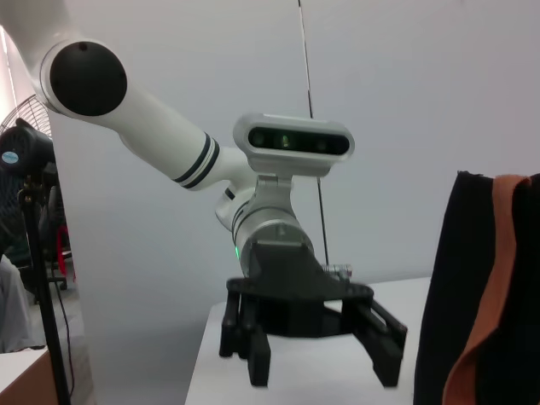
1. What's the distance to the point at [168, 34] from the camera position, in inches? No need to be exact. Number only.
30
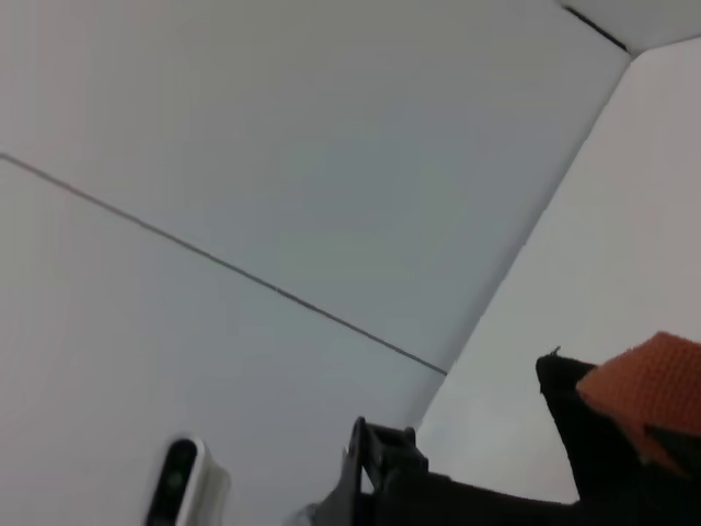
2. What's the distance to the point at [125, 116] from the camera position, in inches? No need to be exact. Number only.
25
